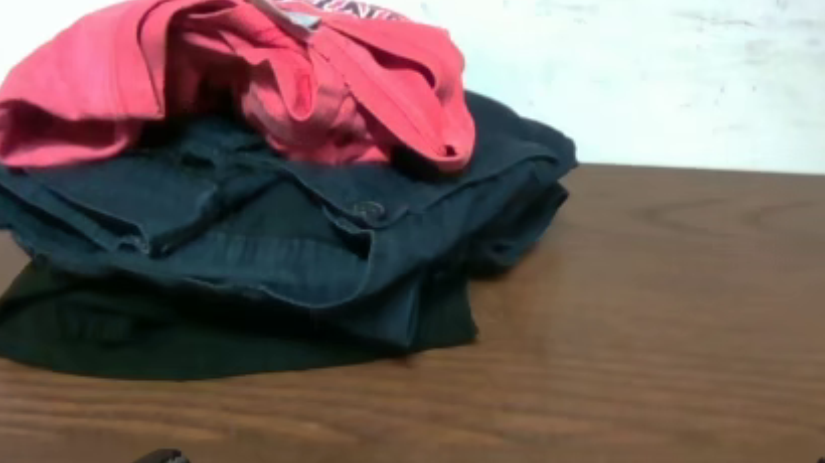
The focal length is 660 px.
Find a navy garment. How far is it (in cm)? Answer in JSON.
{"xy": [210, 216], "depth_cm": 30.2}
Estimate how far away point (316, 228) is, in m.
0.310
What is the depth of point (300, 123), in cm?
29.9
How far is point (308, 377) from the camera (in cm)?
35.1
